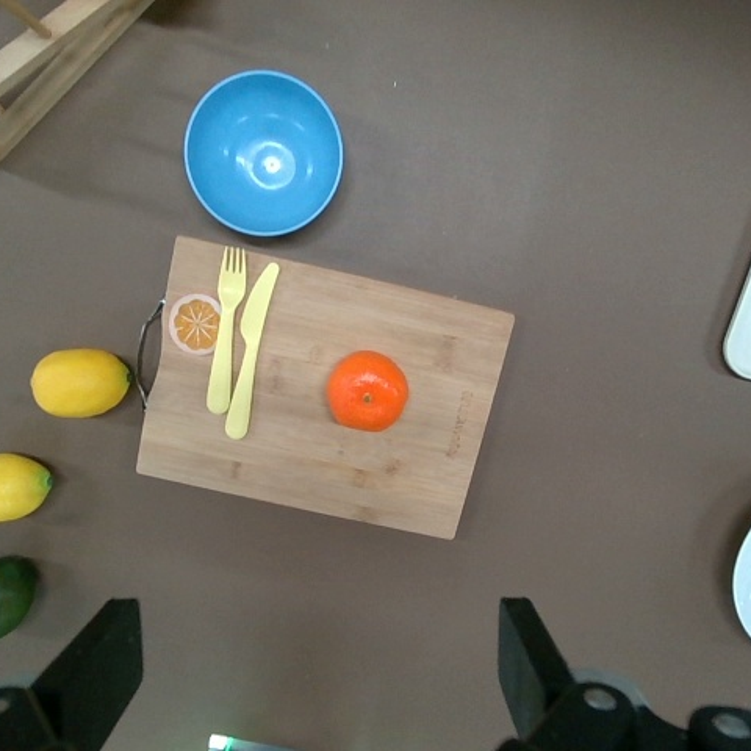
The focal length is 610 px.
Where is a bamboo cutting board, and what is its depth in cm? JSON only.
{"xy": [402, 477], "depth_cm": 60.8}
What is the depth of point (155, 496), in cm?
61.6
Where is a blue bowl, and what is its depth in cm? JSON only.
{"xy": [263, 136], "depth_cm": 54.4}
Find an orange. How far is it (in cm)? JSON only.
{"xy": [366, 384], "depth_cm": 53.2}
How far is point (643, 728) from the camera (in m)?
0.10
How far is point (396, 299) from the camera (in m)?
0.58
